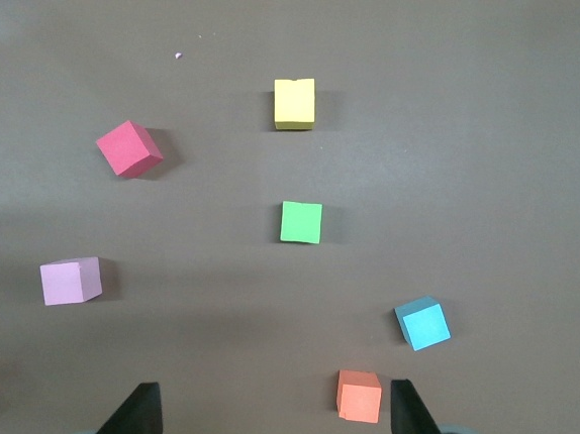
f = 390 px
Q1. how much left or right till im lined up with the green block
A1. right: 1.4 cm

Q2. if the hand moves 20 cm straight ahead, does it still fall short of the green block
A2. yes

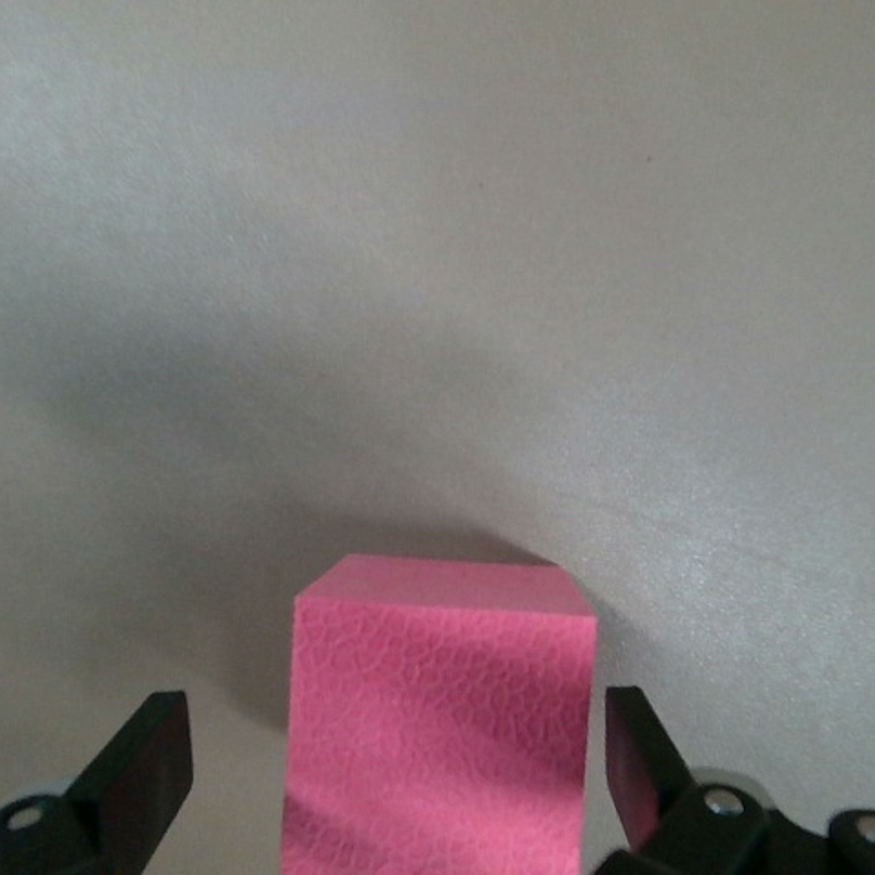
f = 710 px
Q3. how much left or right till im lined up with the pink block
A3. right: 1.0 cm

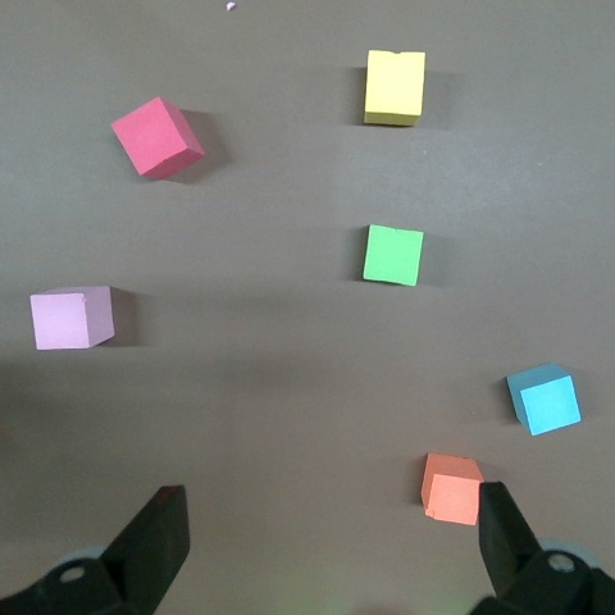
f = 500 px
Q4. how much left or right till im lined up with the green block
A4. right: 4.4 cm

